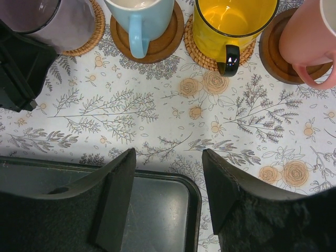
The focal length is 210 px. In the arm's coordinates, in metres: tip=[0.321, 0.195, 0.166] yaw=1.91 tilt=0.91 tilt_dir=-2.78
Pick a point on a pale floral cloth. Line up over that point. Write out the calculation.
Pale floral cloth: pixel (158, 115)
Spot straight below the gripper: (174, 144)
Error right in the picture ≈ -0.023 m
Error up in the picture ≈ 0.042 m
Picture right, in the arm's axes = (cos(yaw), sin(yaw)) = (cos(1.91), sin(1.91)) = (-0.333, 0.943)
Picture up, in the arm's axes = (-sin(yaw), cos(yaw)) = (-0.943, -0.333)
Move = error right × picture right + error up × picture up = -0.023 × (-0.333, 0.943) + 0.042 × (-0.943, -0.333) = (-0.032, -0.036) m
New position = tip + move = (0.321, 0.195) + (-0.032, -0.036) = (0.289, 0.159) m
Distance to move = √((-0.032)² + (-0.036)²) = 0.048 m
Lined up before moving (within 0.02 m)? 0.048 ≥ 0.02, so no
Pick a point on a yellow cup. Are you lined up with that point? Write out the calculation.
Yellow cup: pixel (234, 21)
Spot straight below the gripper: (174, 144)
Error right in the picture ≈ 0.088 m
Error up in the picture ≈ 0.176 m
Picture right, in the arm's axes = (cos(yaw), sin(yaw)) = (cos(1.91), sin(1.91)) = (-0.333, 0.943)
Picture up, in the arm's axes = (-sin(yaw), cos(yaw)) = (-0.943, -0.333)
Move = error right × picture right + error up × picture up = 0.088 × (-0.333, 0.943) + 0.176 × (-0.943, -0.333) = (-0.195, 0.024) m
New position = tip + move = (0.321, 0.195) + (-0.195, 0.024) = (0.126, 0.219) m
Distance to move = √((-0.195)² + 0.024²) = 0.196 m
Lined up (within 0.02 m)? 0.196 ≥ 0.02, so no
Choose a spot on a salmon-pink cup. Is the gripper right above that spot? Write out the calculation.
Salmon-pink cup: pixel (307, 42)
Spot straight below the gripper: (174, 144)
Error right in the picture ≈ 0.153 m
Error up in the picture ≈ 0.117 m
Picture right, in the arm's axes = (cos(yaw), sin(yaw)) = (cos(1.91), sin(1.91)) = (-0.333, 0.943)
Picture up, in the arm's axes = (-sin(yaw), cos(yaw)) = (-0.943, -0.333)
Move = error right × picture right + error up × picture up = 0.153 × (-0.333, 0.943) + 0.117 × (-0.943, -0.333) = (-0.161, 0.105) m
New position = tip + move = (0.321, 0.195) + (-0.161, 0.105) = (0.160, 0.300) m
Distance to move = √((-0.161)² + 0.105²) = 0.192 m
Lined up (within 0.02 m)? 0.192 ≥ 0.02, so no
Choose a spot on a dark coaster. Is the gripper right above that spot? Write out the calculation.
Dark coaster: pixel (160, 44)
Spot straight below the gripper: (174, 144)
Error right in the picture ≈ -0.018 m
Error up in the picture ≈ 0.146 m
Picture right, in the arm's axes = (cos(yaw), sin(yaw)) = (cos(1.91), sin(1.91)) = (-0.333, 0.943)
Picture up, in the arm's axes = (-sin(yaw), cos(yaw)) = (-0.943, -0.333)
Move = error right × picture right + error up × picture up = -0.018 × (-0.333, 0.943) + 0.146 × (-0.943, -0.333) = (-0.132, -0.066) m
New position = tip + move = (0.321, 0.195) + (-0.132, -0.066) = (0.189, 0.129) m
Distance to move = √((-0.132)² + (-0.066)²) = 0.148 m
Lined up (within 0.02 m)? 0.148 ≥ 0.02, so no
